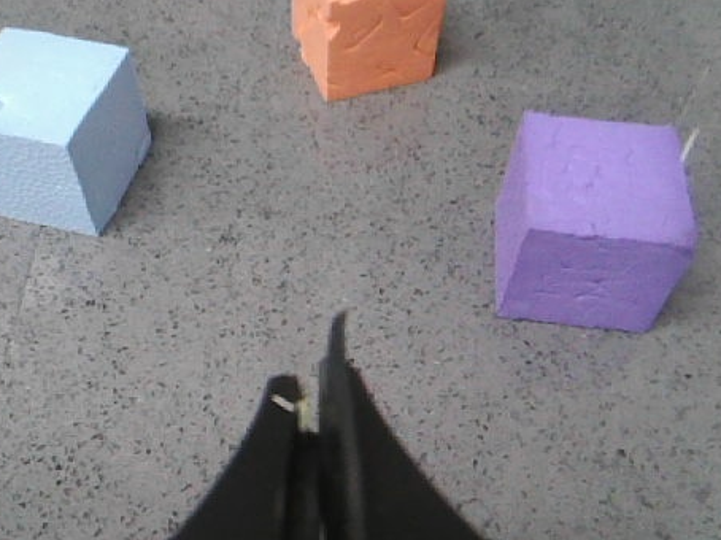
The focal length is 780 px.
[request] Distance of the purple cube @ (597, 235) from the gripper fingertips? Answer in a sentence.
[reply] The gap is 18.5cm.
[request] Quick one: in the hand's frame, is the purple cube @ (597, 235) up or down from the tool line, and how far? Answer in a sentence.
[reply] It's 3.0cm down in the gripper's frame.
